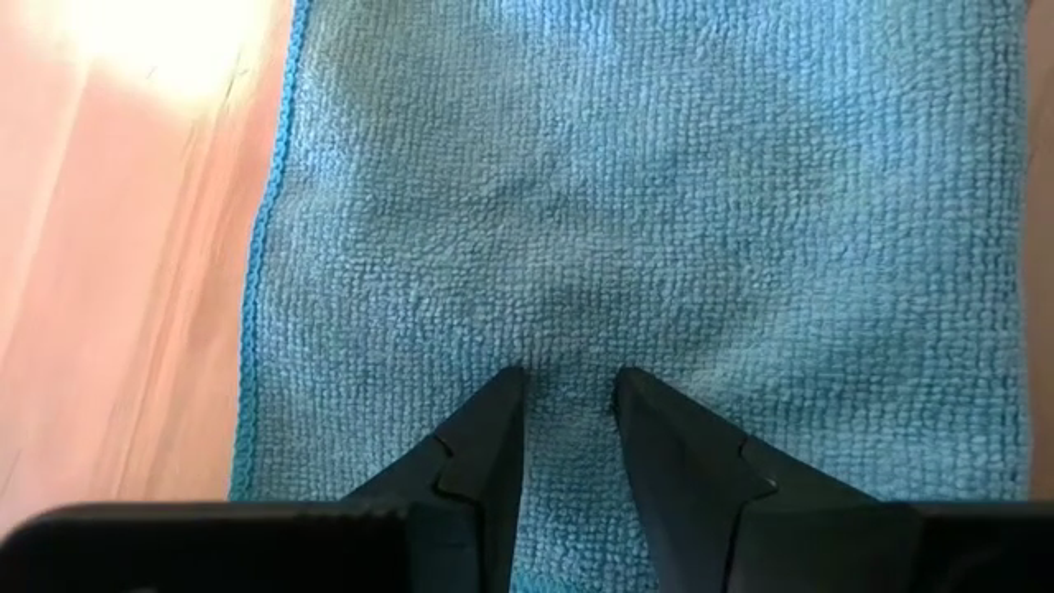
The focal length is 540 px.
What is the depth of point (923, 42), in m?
0.099
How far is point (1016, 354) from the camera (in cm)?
9.3
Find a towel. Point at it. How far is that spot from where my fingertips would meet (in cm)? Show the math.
Where the fingertips would meet: at (580, 395), depth ≈ 11.0 cm
Towel: at (685, 188), depth ≈ 10.9 cm
Ahead = object depth − fingertip depth = 10.9 − 11.0 = -0.1 cm
Right of the fingertips ≈ 2.2 cm
Down from the fingertips ≈ -4.2 cm
Total distance = √(ahead² + right² + down²) = √((-0.1)² + 2.2² + (-4.2)²) = 4.7 cm
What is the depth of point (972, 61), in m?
0.096
